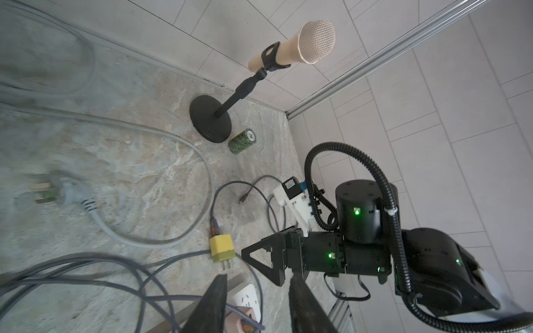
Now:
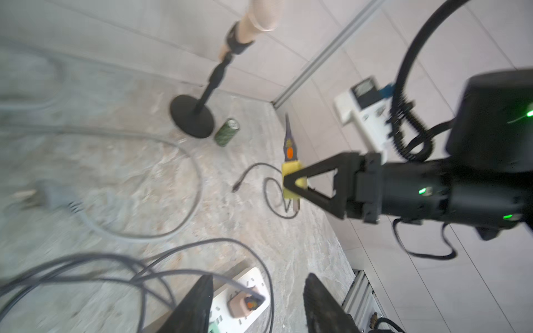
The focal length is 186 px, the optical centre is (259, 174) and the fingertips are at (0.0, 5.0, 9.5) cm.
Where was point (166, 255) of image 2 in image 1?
[169, 263]
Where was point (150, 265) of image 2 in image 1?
[153, 271]
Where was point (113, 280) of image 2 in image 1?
[116, 284]
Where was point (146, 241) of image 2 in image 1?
[151, 246]
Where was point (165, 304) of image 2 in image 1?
[162, 312]
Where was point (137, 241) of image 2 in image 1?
[143, 245]
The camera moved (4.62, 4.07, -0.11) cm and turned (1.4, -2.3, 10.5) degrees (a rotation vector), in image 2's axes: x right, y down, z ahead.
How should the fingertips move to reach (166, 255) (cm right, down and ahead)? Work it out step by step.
Match in image 1: (169, 263)
Lens distortion: small
Without the rotation = (169, 263) rotated by (-1.4, 2.3, -10.5) degrees = (195, 281)
Disparity in x = 195 - 166 = 29 px
Pixels from centre = 195 - 259 = -64 px
Depth = (focal length * move right - pixels from centre * move ahead) / disparity = (186 * 4.62 - (-64) * (-0.11)) / 29 = (859.32 - 7.04) / 29 = 852.28 / 29 = 29.4 cm
Right of the camera ~ -14.6 cm
Down from the camera ~ 12.0 cm
From the fingertips = (right, down, depth) - fingertips = (-14.6, 12.0, 29.4) - (0.0, 5.0, 9.5) = (-14.6, 7.0, 19.9) cm
Would the fingertips close on that exact spot? no
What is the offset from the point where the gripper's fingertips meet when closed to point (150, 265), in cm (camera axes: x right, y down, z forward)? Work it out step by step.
Match in image 1: (153, 271)
Lens distortion: small
Without the rotation = (153, 271) rotated by (-1.4, 2.3, -10.5) degrees = (181, 292)
Disparity in x = 181 - 150 = 31 px
Pixels from centre = 181 - 259 = -78 px
Depth = (focal length * move right - pixels from centre * move ahead) / disparity = (186 * 4.62 - (-78) * (-0.11)) / 31 = (859.32 - 8.58) / 31 = 850.74 / 31 = 27.4 cm
Right of the camera ~ -15.9 cm
Down from the camera ~ 12.4 cm
From the fingertips = (right, down, depth) - fingertips = (-15.9, 12.4, 27.4) - (0.0, 5.0, 9.5) = (-15.9, 7.4, 17.9) cm
Would the fingertips close on that exact spot? no
